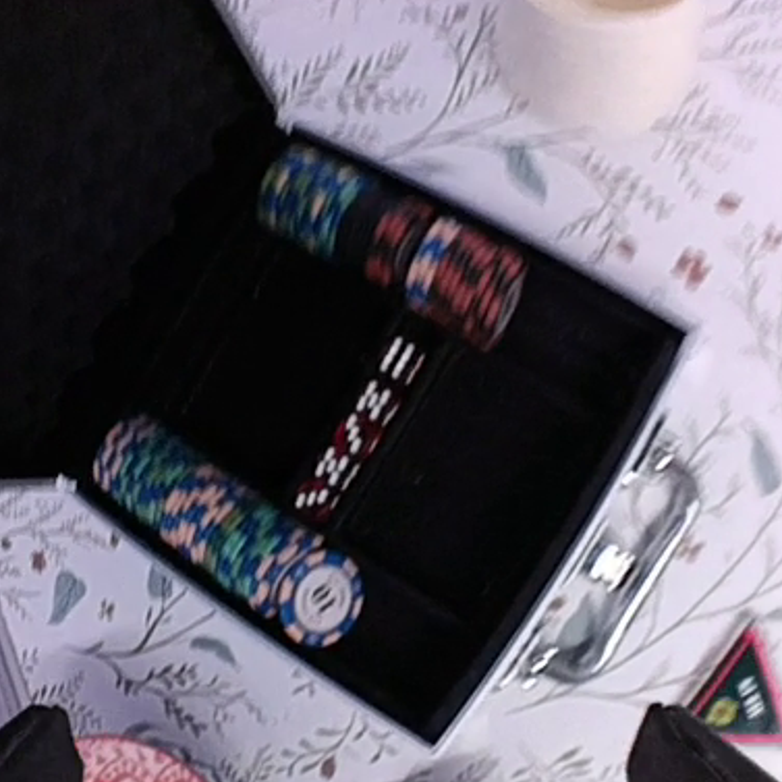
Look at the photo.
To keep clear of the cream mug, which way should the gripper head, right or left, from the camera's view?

left

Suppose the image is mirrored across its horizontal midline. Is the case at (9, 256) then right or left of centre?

left

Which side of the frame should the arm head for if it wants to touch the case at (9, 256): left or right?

left

